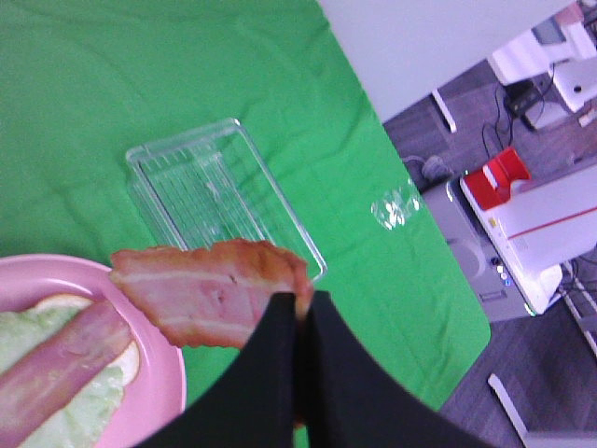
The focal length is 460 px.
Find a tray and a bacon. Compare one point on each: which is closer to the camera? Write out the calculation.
Tray: pixel (203, 189), depth ≈ 48.4 cm
Bacon: pixel (44, 380), depth ≈ 31.0 cm
Depths: 31.0 < 48.4
Answer: bacon
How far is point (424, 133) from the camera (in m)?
2.242
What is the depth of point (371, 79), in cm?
74.4
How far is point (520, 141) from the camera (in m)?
2.913
